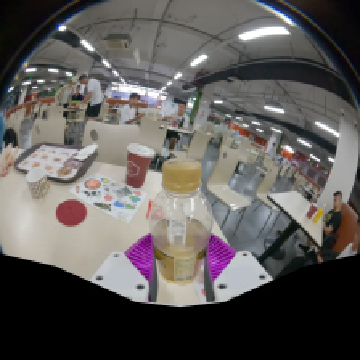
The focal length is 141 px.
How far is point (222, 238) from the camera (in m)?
0.350
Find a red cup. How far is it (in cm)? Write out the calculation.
Location: (140, 164)
Edges: (128, 164), (149, 166)
Span in the image = √((149 - 128)² + (166 - 164)²) = 21 px
True span ≈ 6.4 cm
Depth = focal length · true span / span in the image = 141 · 6.4 / 21 = 43.0 cm
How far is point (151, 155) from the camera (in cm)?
40.4
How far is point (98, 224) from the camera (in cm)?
26.5
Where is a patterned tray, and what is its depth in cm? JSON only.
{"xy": [110, 196], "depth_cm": 35.9}
